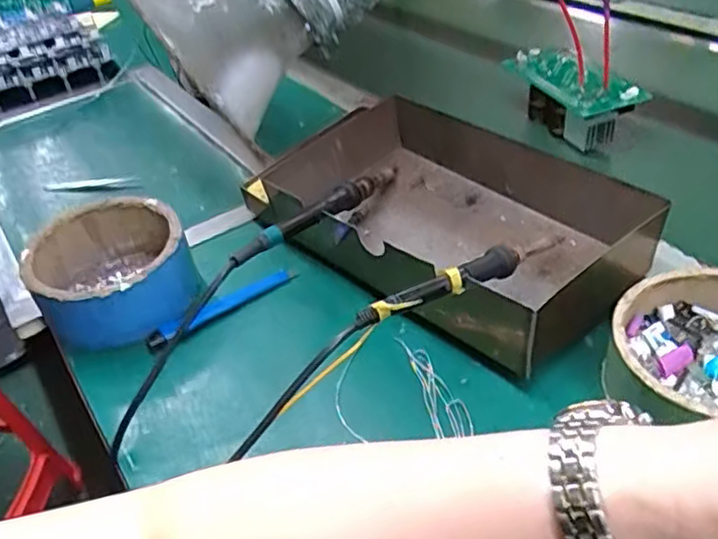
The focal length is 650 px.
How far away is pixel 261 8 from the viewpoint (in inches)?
25.13

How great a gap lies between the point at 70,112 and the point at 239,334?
1.870 feet

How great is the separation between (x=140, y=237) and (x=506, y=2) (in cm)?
108.5

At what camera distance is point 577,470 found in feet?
0.64

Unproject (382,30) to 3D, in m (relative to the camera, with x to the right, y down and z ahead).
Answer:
(0.037, -0.385, 1.039)

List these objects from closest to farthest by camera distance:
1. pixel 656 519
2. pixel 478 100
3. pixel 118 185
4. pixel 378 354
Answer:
pixel 656 519 → pixel 378 354 → pixel 118 185 → pixel 478 100

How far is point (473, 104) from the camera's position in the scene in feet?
4.18

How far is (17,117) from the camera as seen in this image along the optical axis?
89.2cm

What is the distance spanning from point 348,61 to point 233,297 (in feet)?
2.13

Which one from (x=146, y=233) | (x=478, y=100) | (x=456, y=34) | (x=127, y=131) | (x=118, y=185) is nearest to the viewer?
(x=146, y=233)

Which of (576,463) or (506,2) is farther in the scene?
(506,2)

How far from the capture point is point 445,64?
1175 millimetres

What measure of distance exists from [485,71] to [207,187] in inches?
27.19

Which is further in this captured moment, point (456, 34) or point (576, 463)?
point (456, 34)

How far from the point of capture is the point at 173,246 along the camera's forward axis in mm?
500

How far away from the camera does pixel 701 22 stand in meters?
0.85

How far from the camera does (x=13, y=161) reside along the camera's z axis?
0.79 m

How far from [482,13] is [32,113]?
0.95m

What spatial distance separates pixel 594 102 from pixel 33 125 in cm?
71.6

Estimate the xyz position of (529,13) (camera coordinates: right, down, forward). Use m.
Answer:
(0.366, -0.549, 1.387)

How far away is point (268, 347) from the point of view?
51.7 centimetres

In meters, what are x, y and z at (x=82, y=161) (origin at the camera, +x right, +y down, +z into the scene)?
(-0.389, -0.153, 0.911)

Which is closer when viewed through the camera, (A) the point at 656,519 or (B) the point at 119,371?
(A) the point at 656,519
